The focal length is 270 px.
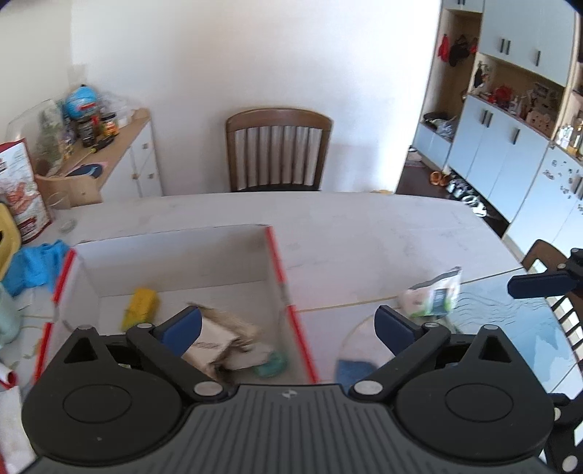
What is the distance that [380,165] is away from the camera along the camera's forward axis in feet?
4.601

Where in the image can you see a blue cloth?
(32,264)

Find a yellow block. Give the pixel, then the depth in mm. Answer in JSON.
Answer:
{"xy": [140, 304], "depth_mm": 323}

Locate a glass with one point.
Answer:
(60, 202)

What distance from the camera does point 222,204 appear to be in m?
0.556

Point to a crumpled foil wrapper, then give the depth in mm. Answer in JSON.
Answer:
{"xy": [222, 339], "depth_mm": 267}

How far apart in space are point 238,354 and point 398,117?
4.468 feet

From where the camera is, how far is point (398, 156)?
138.7 cm

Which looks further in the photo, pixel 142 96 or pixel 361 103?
pixel 361 103

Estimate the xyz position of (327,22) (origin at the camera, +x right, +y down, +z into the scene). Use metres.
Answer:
(0.160, -0.911, 0.847)

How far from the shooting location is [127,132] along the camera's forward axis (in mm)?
815

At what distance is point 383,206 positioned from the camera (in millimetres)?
604

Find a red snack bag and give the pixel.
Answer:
[20, 190]

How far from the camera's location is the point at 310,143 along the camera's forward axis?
1.162m

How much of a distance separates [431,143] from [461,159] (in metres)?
0.480

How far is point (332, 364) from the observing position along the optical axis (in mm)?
327

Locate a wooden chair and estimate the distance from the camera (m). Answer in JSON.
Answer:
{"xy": [278, 149], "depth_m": 1.163}

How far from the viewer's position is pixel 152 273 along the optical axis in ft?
1.153

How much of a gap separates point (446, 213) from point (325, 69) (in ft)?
2.665

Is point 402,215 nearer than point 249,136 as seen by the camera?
Yes

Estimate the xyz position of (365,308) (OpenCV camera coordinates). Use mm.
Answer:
(117, 100, 396)

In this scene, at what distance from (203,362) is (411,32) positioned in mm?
1440

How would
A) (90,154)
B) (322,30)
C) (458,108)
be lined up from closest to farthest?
(90,154)
(322,30)
(458,108)
